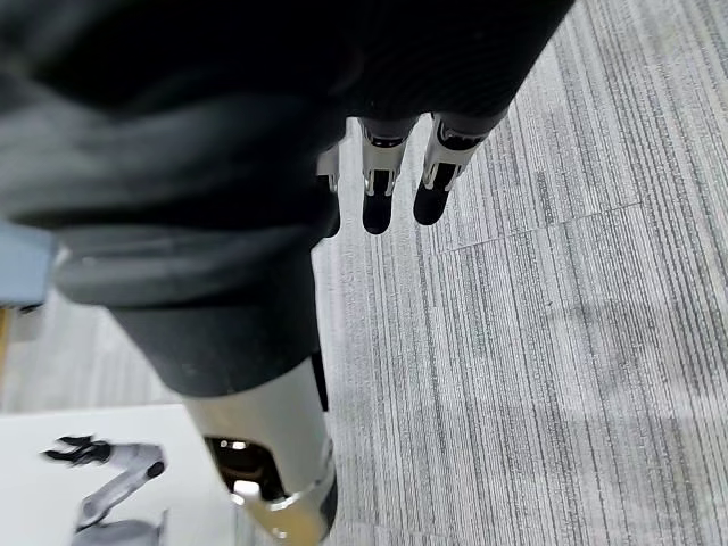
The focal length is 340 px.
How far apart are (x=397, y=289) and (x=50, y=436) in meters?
0.57

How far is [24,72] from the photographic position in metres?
0.04

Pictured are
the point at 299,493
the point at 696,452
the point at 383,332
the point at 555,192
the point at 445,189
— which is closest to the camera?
the point at 299,493

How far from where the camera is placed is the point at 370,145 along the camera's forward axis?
0.12 meters

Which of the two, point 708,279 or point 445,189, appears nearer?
point 445,189

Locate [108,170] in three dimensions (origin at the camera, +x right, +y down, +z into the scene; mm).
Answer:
(-30, -15, 42)

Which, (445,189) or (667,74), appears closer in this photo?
(445,189)

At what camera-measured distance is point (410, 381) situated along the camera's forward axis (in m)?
0.55

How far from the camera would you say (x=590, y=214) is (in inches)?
17.45

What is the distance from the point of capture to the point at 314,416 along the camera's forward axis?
6.7 cm

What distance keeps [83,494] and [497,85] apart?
27.84 inches

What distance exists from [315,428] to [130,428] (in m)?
0.66

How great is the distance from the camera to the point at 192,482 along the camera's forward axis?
2.102 feet

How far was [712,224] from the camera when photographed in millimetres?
373

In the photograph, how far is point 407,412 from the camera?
1.798ft

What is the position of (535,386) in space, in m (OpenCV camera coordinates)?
(0.244, 0.129, 0.451)

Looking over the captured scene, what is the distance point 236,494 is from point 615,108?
1.969ft

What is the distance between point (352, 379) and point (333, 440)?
11.7 cm

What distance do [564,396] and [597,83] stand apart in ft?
1.40

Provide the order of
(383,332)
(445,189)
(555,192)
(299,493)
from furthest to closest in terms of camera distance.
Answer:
(383,332)
(555,192)
(445,189)
(299,493)

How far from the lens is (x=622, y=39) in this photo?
1.474 ft

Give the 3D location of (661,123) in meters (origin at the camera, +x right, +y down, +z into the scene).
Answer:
(0.387, -0.207, 0.413)

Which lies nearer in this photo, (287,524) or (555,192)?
(287,524)
